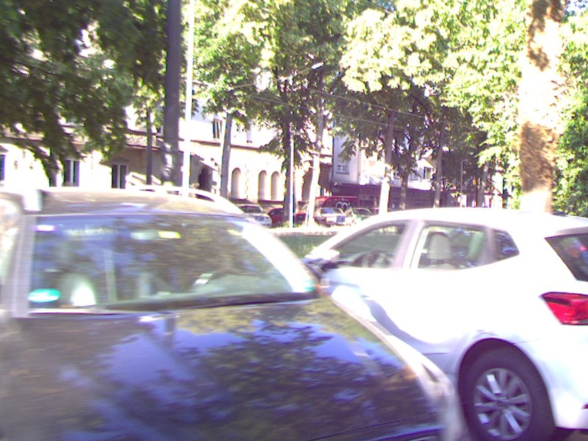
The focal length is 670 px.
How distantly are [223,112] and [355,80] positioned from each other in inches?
235

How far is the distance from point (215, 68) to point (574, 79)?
1526 cm

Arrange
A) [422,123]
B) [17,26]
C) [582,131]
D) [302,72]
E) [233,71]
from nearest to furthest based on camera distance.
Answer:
[17,26] → [582,131] → [233,71] → [302,72] → [422,123]

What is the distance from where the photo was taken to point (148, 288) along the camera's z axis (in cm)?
331

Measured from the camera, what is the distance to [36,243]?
3346mm

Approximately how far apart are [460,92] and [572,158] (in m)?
5.77

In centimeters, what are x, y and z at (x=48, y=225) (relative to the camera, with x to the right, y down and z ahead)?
(-120, 2, 349)

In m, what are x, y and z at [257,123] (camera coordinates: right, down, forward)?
(-2.31, -6.24, 45.59)

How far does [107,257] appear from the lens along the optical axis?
3.38 meters

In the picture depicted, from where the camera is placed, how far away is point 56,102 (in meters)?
11.3

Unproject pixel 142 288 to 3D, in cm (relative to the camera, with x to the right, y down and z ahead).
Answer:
(-70, 31, 327)

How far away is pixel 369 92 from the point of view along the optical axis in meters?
33.4

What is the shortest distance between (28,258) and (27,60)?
7.96 m

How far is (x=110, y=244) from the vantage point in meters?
3.40

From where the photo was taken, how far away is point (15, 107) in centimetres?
1041

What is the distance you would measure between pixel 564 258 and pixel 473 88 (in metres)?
26.1

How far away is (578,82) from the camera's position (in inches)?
1146

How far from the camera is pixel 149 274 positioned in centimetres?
340

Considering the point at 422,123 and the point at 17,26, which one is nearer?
the point at 17,26

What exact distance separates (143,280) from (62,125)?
9562 millimetres

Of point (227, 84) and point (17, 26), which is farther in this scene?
point (227, 84)

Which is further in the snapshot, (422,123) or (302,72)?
(422,123)

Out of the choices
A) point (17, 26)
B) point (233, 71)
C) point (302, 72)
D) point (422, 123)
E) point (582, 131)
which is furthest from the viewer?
point (422, 123)
